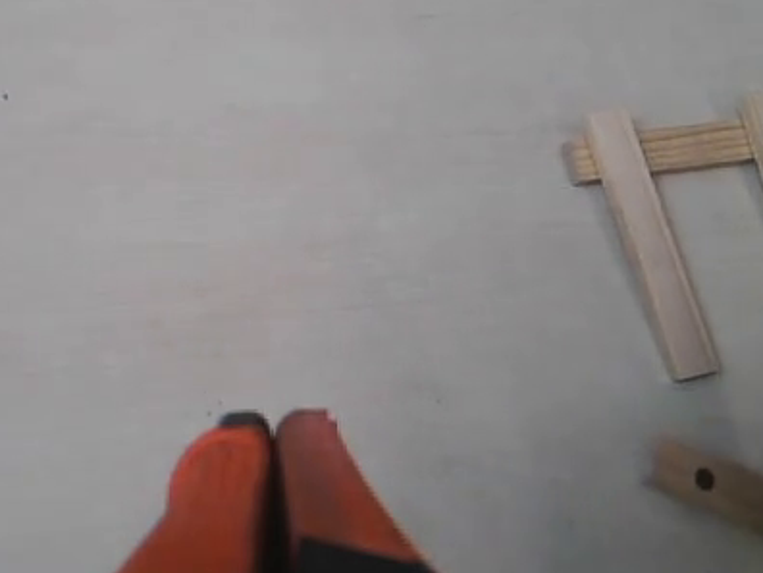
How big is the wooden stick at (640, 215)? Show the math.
Actual span ≈ 11.1 cm
Endpoints: (605, 115), (697, 377)
Span in the image = √((697 − 605)² + (377 − 115)²) = 278 px
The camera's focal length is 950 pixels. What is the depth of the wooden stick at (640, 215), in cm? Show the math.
Depth = focal length × actual span / span in the image = 950 × 11.1 / 278 = 37.9 cm
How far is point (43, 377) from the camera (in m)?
0.317
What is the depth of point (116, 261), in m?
0.336
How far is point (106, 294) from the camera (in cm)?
33.1
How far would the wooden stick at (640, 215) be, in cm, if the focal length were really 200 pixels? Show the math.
Depth = focal length × actual span / span in the image = 200 × 11.1 / 278 = 8.0 cm
